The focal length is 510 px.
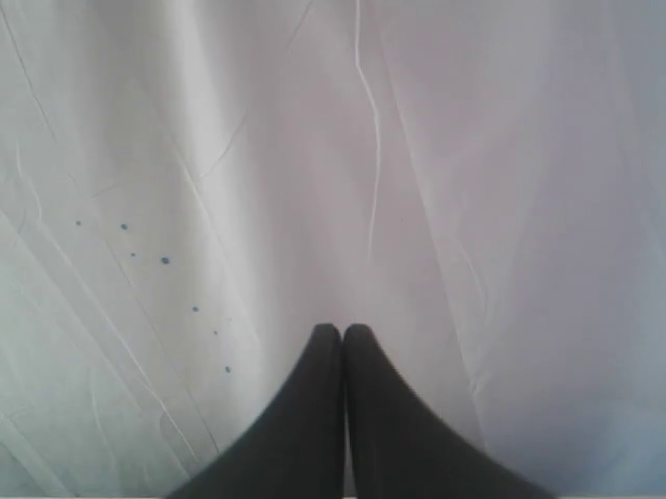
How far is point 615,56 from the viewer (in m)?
0.422

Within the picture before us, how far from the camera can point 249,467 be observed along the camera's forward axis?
6.7cm

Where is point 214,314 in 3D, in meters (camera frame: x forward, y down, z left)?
(0.673, 0.114, 0.153)

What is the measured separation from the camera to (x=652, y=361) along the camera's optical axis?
0.553m

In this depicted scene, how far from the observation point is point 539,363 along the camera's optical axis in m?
0.586

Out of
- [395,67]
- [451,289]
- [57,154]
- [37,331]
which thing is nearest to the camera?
[395,67]

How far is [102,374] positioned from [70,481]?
355 mm

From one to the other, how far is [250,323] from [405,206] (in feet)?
0.884

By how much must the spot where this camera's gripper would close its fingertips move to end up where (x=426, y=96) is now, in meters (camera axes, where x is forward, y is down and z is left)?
(0.351, -0.154, -0.085)

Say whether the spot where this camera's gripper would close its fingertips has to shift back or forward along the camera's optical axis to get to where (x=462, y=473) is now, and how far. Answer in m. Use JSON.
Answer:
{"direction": "back", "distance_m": 0.057}

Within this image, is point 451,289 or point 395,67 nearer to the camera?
point 395,67

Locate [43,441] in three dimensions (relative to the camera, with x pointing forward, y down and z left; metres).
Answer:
(0.934, 0.386, 0.521)

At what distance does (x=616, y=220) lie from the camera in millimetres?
486

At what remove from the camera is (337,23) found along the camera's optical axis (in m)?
0.463

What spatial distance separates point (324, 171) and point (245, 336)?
27.2 cm

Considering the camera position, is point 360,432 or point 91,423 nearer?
point 360,432

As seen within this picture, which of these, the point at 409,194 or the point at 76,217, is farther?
the point at 76,217

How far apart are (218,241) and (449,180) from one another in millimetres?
282

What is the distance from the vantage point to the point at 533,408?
2.038 feet

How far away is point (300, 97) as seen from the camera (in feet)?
1.645

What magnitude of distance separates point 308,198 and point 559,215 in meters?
0.250

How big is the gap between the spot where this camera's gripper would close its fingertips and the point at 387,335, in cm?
50.7

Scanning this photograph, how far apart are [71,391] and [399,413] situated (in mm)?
902

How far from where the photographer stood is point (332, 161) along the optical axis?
524mm

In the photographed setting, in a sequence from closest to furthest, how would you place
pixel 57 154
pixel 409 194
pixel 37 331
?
pixel 409 194
pixel 57 154
pixel 37 331

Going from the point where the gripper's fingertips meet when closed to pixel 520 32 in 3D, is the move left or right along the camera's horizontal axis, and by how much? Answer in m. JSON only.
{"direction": "right", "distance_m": 0.157}

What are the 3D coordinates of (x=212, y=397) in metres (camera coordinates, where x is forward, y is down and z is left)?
(0.766, 0.253, 0.177)
